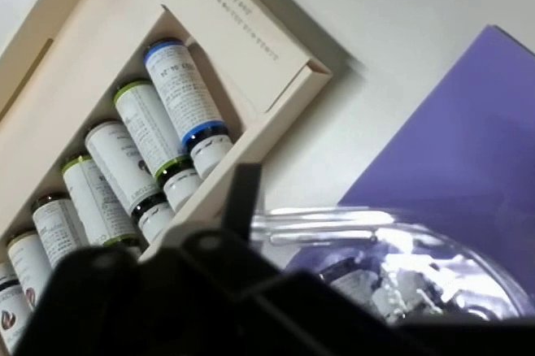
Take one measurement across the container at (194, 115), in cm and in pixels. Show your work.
Actual size ≈ 2.3 cm
Edge pixels: (168, 115), (210, 95)
Size in the image = √((210 - 168)² + (115 - 95)²) = 47 px
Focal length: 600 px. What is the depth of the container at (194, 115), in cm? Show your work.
Depth = focal length × actual size / size in the image = 600 × 2.3 / 47 = 29.4 cm
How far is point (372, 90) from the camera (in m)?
0.28
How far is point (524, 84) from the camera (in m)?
0.24
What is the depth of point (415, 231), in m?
0.26
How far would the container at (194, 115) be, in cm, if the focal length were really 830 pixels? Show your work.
Depth = focal length × actual size / size in the image = 830 × 2.3 / 47 = 40.6 cm
